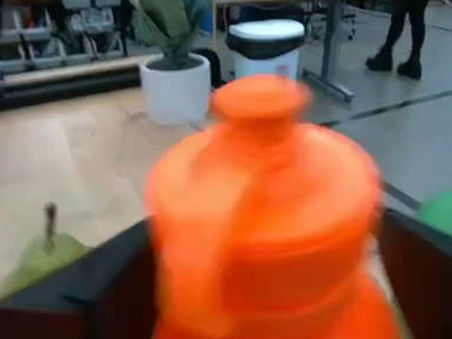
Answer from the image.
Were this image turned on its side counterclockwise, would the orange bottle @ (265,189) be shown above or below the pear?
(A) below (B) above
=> B
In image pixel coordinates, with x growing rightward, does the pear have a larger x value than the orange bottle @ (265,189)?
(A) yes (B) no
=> B
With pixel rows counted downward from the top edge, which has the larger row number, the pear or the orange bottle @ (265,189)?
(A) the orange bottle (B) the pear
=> B
